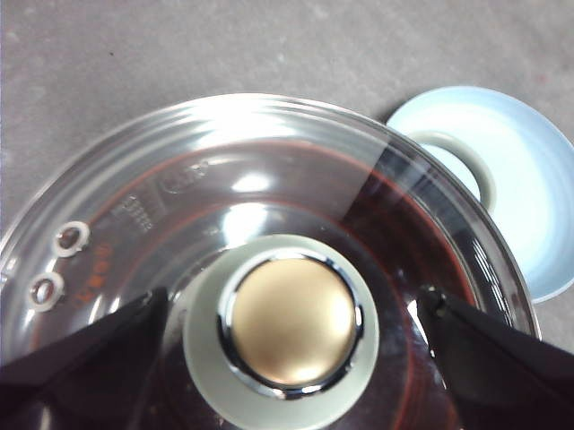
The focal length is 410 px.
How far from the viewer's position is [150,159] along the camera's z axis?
0.206 meters

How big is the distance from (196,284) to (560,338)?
1.058 feet

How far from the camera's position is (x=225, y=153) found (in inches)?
8.69

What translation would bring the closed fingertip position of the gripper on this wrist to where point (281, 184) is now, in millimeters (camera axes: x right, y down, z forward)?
(-7, -45, 100)

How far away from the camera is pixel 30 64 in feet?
1.199

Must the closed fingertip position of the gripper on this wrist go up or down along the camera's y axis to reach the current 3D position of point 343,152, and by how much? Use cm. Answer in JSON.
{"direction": "up", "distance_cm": 6.2}

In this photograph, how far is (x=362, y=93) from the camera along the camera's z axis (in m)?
0.397

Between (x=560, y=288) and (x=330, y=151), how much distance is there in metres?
0.246

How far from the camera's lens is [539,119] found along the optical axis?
0.395m

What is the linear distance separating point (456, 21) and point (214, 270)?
42.4 centimetres

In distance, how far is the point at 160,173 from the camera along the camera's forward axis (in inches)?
8.29

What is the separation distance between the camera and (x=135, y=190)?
206 mm

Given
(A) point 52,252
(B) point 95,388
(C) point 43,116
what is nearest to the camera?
(B) point 95,388

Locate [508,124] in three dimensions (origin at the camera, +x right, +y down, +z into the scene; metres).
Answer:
(0.209, -0.089, 0.400)

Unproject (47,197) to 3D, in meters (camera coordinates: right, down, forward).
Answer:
(-0.112, -0.008, 0.185)

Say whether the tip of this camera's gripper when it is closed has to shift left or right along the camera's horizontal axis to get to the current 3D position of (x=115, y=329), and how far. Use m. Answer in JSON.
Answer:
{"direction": "left", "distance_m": 0.043}

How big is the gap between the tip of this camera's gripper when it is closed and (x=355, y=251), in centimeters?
11.6

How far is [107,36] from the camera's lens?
38.5 cm

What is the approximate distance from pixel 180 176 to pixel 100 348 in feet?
0.444

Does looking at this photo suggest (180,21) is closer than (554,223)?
No

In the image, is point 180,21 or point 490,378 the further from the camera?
point 180,21

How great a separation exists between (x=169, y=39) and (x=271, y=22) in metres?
0.102

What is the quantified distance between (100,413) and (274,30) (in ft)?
1.293

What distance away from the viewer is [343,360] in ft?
0.408

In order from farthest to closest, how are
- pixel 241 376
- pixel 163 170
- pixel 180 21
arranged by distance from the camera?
1. pixel 180 21
2. pixel 163 170
3. pixel 241 376

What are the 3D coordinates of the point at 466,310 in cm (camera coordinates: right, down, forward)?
(4.6, 2.5, 10.9)

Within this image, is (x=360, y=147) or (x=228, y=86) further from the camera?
(x=228, y=86)
